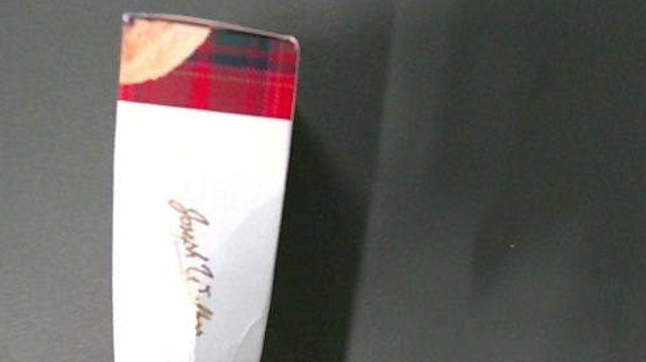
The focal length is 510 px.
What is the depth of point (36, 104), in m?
0.18
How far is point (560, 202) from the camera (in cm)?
20.2
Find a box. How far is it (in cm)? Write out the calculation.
Position in the image: (201, 275)
Opposite edges: (112, 273), (272, 285)
Size in pixels = √((272 - 112)² + (285 - 273)²) = 160 px
Physical size ≈ 3.8 cm
Depth = focal length · physical size / size in pixels = 510 · 3.8 / 160 = 12.1 cm
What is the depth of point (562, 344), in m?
0.21
